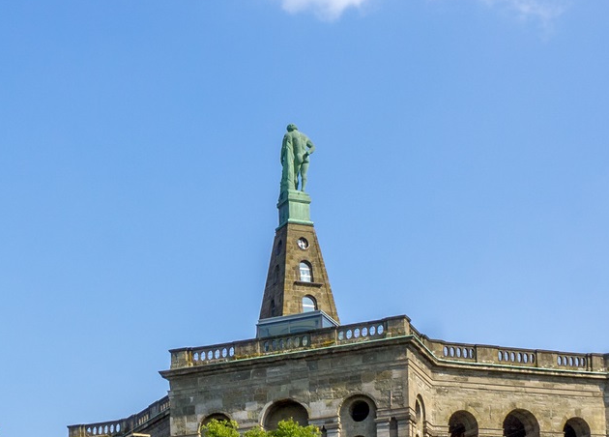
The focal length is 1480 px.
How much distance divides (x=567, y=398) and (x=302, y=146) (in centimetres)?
1925

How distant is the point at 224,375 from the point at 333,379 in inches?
185

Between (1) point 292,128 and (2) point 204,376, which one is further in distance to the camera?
(1) point 292,128

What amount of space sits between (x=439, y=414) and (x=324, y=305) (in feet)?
33.6

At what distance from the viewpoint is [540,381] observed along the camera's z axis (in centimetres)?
6211

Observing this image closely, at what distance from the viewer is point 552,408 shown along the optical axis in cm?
6204

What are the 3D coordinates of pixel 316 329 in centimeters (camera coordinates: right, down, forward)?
(50, 458, 6116)

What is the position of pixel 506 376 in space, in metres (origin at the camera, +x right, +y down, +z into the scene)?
(8.47, 6.64, 61.90)

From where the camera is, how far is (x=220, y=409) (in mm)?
59995

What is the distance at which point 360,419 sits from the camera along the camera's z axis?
192 ft

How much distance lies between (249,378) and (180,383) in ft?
9.97

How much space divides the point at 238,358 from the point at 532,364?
12.5 m

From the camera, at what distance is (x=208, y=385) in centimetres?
6049

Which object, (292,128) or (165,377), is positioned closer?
(165,377)

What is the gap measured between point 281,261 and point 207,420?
1169 cm

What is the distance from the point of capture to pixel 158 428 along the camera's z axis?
208 ft

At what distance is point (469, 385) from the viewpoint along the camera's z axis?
6148 cm

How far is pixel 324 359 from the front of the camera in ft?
194

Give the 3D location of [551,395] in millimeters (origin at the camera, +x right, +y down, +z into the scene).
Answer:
(10426, 7488, 62133)

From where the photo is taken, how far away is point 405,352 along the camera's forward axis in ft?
189
